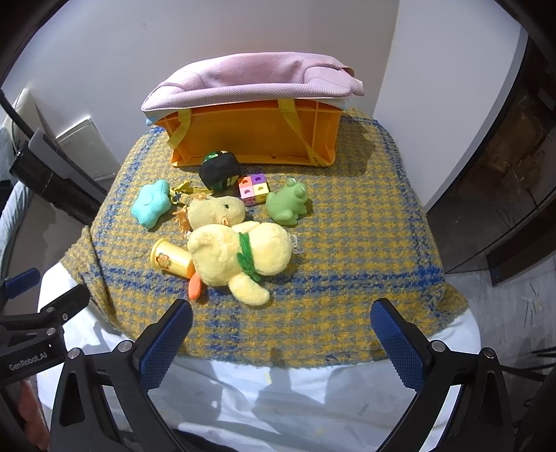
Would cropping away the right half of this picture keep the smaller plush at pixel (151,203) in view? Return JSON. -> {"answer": "yes"}
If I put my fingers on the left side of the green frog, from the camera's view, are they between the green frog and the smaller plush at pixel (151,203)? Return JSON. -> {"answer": "yes"}
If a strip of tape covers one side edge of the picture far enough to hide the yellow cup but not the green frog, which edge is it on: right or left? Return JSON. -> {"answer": "left"}
